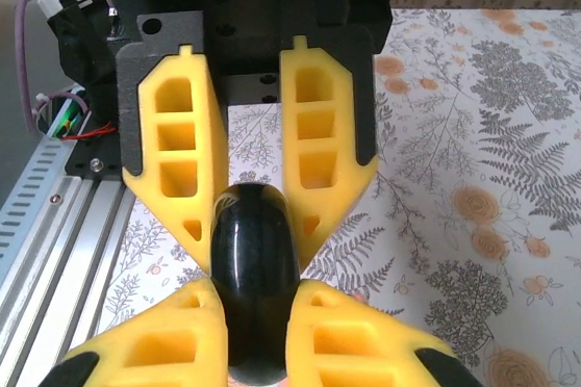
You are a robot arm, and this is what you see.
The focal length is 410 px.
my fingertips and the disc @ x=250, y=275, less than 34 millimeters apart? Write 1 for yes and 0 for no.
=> 1
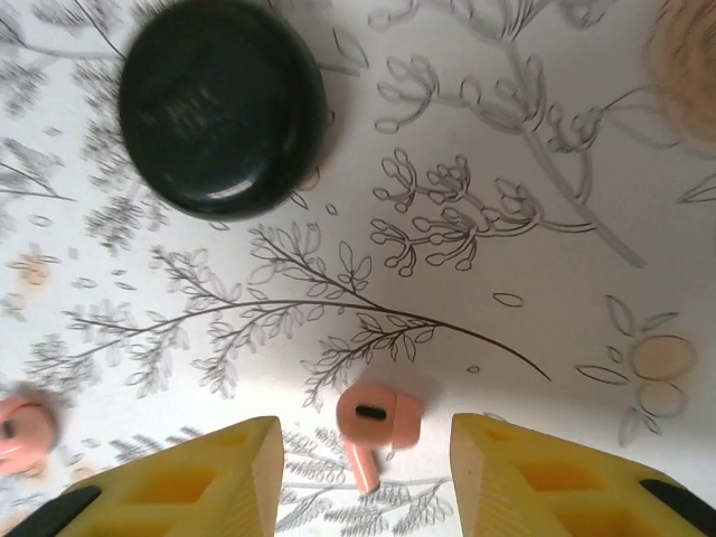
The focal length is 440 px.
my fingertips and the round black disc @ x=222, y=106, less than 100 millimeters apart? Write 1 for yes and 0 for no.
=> 1
